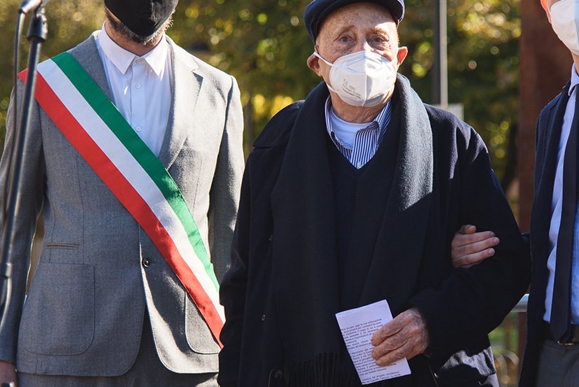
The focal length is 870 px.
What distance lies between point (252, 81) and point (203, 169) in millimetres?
10634

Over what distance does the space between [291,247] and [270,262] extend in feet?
0.38

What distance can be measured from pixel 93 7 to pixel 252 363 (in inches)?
838

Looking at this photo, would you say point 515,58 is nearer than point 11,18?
Yes

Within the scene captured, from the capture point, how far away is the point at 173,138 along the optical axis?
115 inches

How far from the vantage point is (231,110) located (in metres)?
3.16

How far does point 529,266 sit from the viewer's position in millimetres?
2774

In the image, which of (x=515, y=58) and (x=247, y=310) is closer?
(x=247, y=310)

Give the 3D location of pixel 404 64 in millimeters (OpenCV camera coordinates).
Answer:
(1675, -1873, 12567)

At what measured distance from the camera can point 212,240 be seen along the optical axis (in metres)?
3.11

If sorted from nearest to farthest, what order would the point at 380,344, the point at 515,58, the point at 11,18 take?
the point at 380,344 < the point at 515,58 < the point at 11,18

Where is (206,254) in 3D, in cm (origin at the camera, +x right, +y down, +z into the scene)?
(-28, 21, 296)

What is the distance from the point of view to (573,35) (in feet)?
8.76

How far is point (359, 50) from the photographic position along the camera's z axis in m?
2.79

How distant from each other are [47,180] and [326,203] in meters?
0.96

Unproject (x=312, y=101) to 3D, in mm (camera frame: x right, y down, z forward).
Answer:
(79, -310, 2915)

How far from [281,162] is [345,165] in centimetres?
22

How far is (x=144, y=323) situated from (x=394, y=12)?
1.30 metres

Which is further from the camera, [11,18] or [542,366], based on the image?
[11,18]

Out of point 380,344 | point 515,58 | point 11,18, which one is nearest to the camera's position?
point 380,344

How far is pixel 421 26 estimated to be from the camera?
39.5 feet

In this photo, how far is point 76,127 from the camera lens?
9.45ft

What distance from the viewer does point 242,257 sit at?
2865 mm
